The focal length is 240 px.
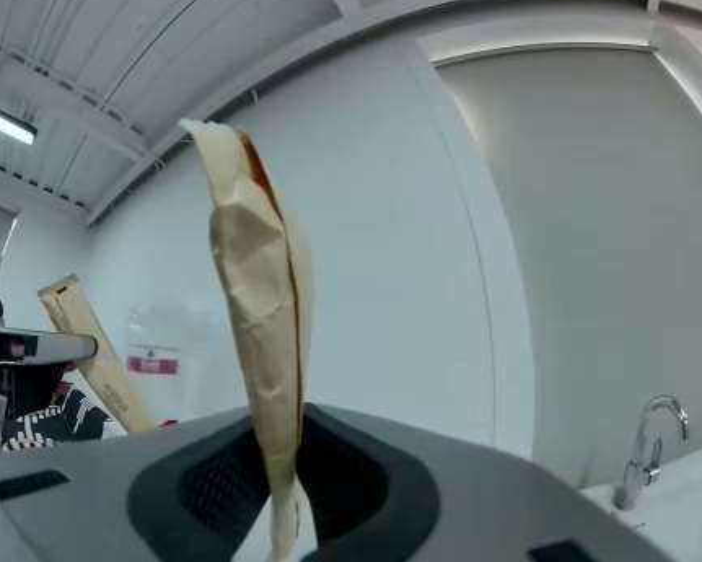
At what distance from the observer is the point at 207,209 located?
1141 mm

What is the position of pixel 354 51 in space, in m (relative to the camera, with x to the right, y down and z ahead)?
(0.092, -1.266, 1.090)

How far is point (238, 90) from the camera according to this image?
1.188 m

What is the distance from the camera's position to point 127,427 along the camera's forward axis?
185mm

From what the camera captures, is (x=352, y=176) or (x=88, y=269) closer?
(x=352, y=176)

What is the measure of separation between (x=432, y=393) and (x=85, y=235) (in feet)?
13.203

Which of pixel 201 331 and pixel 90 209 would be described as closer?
pixel 201 331

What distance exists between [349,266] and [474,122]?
827 mm

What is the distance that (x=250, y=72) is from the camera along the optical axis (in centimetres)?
109.8

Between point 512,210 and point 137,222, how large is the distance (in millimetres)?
2433

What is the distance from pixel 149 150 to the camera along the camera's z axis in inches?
55.56

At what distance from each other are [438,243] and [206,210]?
3.753 ft

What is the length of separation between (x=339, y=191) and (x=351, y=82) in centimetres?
66.2

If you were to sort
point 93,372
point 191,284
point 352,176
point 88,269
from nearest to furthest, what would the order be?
point 93,372 → point 352,176 → point 191,284 → point 88,269

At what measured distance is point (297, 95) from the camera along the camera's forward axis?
113.4cm

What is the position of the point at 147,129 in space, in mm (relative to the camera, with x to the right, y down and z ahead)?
(-1604, -1290, 1374)

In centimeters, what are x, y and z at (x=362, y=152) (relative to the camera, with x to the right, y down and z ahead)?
(5.8, -47.3, 86.4)

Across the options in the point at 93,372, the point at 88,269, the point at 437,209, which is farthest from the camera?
the point at 88,269

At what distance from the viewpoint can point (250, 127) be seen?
47.44 inches

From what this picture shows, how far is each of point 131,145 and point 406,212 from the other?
7.053 feet

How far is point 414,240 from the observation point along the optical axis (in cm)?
70.7

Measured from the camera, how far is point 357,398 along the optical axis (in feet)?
2.083

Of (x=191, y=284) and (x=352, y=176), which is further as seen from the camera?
(x=191, y=284)
